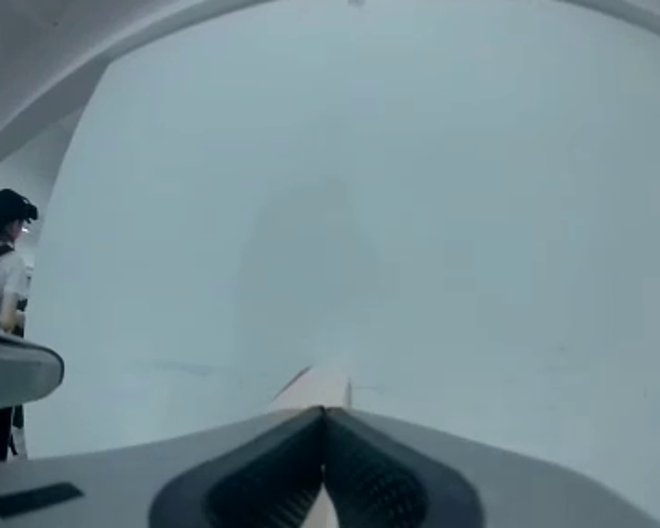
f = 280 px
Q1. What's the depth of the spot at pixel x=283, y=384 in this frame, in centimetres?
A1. 41.6 centimetres from the camera.

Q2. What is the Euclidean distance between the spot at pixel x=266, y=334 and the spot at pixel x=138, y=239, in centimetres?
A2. It's about 38.1 centimetres.

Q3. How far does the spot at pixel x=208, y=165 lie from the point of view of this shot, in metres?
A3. Approximately 0.551 metres.

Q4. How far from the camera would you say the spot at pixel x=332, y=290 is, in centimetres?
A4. Depth: 43.9 centimetres.

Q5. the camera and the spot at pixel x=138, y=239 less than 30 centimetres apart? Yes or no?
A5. no

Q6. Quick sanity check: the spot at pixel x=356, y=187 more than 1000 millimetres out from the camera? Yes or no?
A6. no

